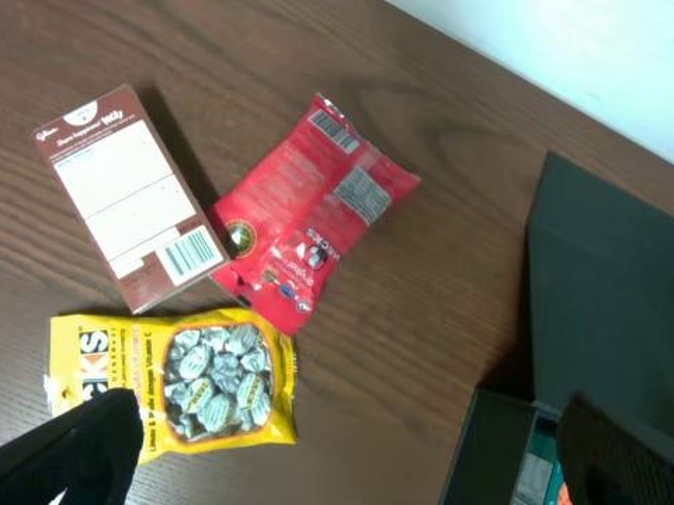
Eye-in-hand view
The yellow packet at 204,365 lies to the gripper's left.
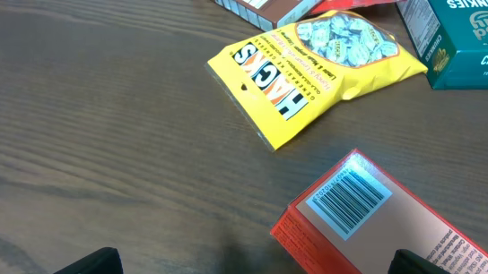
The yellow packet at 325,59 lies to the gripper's right.
